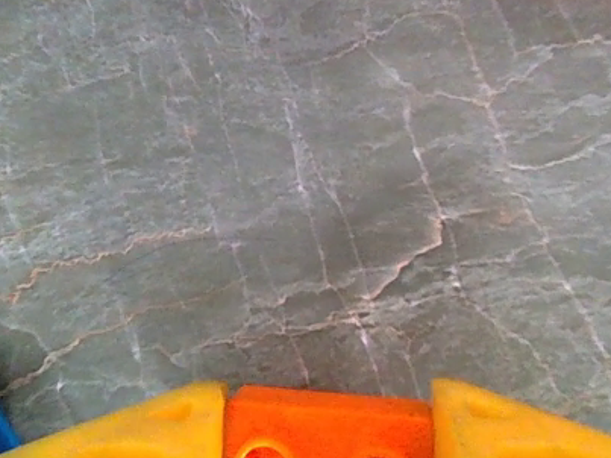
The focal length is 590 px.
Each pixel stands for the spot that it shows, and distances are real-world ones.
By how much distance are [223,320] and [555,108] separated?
0.07 meters

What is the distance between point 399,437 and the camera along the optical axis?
8.4 centimetres

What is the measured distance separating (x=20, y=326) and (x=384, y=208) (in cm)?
7.3

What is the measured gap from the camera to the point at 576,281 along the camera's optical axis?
0.329 feet

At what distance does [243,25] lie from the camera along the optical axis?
0.11 m

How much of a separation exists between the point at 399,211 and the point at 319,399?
0.04 m

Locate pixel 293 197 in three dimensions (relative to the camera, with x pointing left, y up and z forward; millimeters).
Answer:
(2, 6, 108)

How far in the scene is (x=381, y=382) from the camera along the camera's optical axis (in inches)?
4.15

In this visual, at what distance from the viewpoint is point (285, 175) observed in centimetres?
10.8

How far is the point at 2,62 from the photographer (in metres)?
0.12

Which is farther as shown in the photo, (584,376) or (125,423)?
(584,376)

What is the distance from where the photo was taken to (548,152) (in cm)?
10.1

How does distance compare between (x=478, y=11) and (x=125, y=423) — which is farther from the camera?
(x=478, y=11)

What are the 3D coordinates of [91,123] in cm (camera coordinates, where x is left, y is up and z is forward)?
(4.1, 2.0, 11.4)

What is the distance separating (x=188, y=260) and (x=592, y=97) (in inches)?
3.06

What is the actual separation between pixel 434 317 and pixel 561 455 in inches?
1.41

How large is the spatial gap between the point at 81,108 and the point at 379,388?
0.251 ft

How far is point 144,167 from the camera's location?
0.11 m

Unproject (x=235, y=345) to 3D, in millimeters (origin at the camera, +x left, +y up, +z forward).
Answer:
(13, -21, 110)

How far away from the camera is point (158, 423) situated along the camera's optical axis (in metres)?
0.08
